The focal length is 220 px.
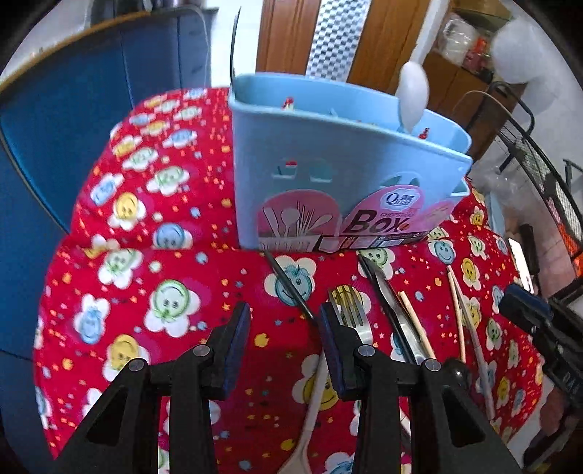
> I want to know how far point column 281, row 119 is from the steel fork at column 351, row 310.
12.4 centimetres.
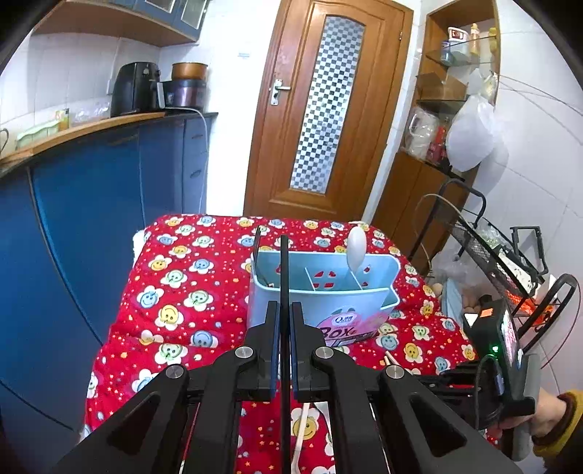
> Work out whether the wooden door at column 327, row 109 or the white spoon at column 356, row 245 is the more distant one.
The wooden door.
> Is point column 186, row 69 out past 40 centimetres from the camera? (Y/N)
Y.
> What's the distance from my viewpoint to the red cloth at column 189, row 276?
32.6 centimetres.
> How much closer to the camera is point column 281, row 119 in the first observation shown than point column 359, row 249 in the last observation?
18.2 centimetres.
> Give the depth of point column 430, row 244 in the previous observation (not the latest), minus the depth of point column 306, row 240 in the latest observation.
-28.4 centimetres.
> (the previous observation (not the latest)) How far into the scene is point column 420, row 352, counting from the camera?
13.2 centimetres.
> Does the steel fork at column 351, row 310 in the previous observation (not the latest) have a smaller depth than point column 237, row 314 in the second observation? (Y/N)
Y.
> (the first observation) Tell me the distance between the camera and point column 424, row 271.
17.5 centimetres.
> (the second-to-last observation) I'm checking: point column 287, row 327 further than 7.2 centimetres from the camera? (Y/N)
Y.
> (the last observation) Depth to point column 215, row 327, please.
28.2 centimetres.
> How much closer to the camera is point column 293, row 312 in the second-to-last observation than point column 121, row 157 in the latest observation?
40.3 centimetres.
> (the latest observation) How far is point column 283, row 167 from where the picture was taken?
141.3 centimetres.
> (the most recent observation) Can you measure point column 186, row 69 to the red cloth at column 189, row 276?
125.3 centimetres.
